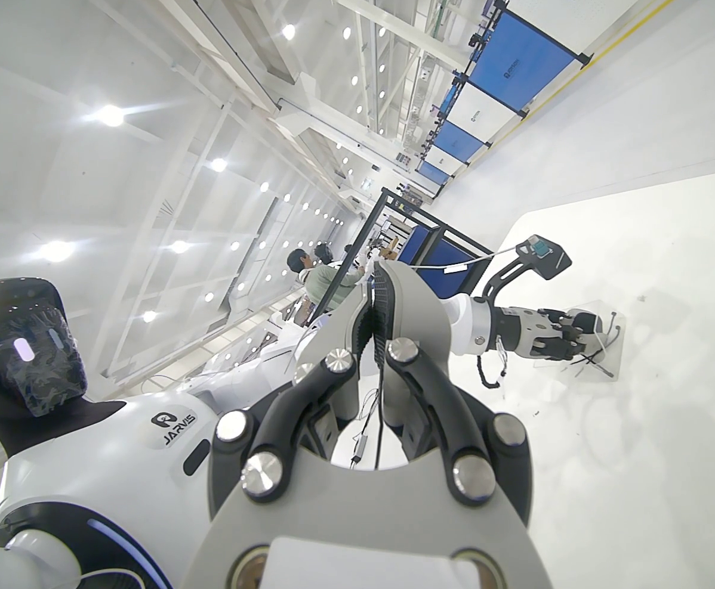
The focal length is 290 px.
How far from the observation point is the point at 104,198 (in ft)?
9.501

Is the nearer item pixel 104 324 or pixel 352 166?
pixel 104 324

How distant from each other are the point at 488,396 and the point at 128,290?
4760mm

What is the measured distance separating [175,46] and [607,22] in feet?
14.018

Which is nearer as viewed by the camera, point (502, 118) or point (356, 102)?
point (502, 118)

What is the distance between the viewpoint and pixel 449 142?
5.229 meters

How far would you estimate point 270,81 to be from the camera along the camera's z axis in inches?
157.06

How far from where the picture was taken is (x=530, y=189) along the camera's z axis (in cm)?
258.5

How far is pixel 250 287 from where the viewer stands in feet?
21.012

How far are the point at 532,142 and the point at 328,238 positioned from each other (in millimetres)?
4282

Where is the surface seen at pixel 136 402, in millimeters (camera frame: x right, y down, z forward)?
(-376, 186, 477)

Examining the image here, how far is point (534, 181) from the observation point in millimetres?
2599

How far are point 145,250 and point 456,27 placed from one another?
570.3cm

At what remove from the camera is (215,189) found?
4254 mm

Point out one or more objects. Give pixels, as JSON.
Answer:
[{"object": "clear plate", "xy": [617, 362]}]

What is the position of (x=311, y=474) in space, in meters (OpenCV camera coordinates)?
(-0.010, 0.040, 0.063)

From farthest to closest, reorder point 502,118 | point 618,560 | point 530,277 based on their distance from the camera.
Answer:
1. point 502,118
2. point 530,277
3. point 618,560

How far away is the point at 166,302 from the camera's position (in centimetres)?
463.2
